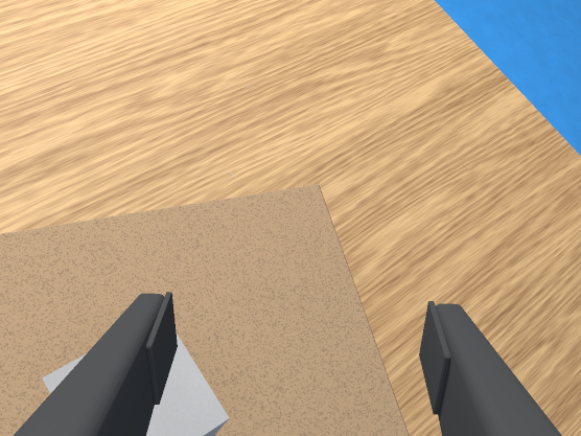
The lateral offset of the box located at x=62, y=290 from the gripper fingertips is 0.109 metres left.
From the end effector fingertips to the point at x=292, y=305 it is 0.142 metres.
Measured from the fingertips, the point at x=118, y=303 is 0.147 metres away.
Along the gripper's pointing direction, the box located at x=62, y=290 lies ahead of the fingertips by 0.100 metres.
